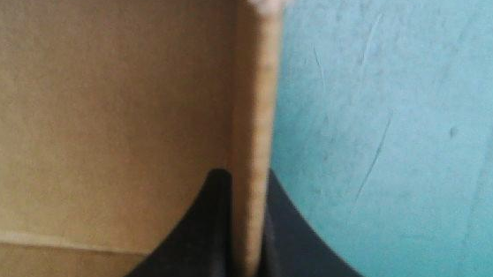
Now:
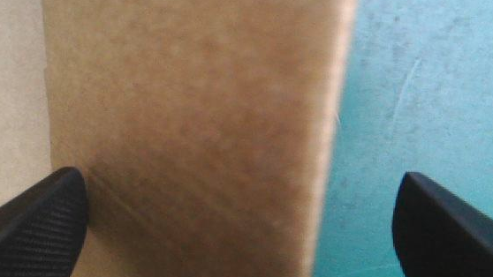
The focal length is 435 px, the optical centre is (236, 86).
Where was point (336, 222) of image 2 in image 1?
[318, 153]
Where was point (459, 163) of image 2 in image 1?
[416, 101]
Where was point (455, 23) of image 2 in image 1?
out of view
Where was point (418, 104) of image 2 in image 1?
[381, 52]
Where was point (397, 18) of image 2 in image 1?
out of view
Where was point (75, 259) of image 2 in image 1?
on the gripper
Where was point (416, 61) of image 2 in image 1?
[378, 17]
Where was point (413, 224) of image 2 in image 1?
on the gripper
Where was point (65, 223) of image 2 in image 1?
on the gripper
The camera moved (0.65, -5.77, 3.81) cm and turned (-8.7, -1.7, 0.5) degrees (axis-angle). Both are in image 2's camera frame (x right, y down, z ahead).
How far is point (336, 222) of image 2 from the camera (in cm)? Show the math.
In image 1: (318, 153)
Lens distortion: small
With the camera's turn undone = (318, 153) rotated by (8.7, 1.7, -0.5) degrees = (331, 86)
Disparity in y = 86 - 222 = -136 px
Pixels from centre = 86 - 86 = 0 px
Depth = (focal length * move down - pixels from centre * move ahead) / disparity = (435 * (-5.77) - 0 * 3.81) / (-136) = (-2509.95 - 0) / (-136) = -2509.95 / (-136) = 18.5 cm
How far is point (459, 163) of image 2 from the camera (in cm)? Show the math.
In image 1: (416, 101)
Lens distortion: small
With the camera's turn undone = (416, 101) rotated by (8.7, 1.7, -0.5) degrees = (432, 33)
Disparity in y = 33 - 163 = -130 px
Pixels from centre = 33 - 86 = -53 px
Depth = (focal length * move down - pixels from centre * move ahead) / disparity = (435 * (-5.77) - (-53) * 3.81) / (-130) = (-2509.95 - (-201.93)) / (-130) = -2308.02 / (-130) = 17.8 cm
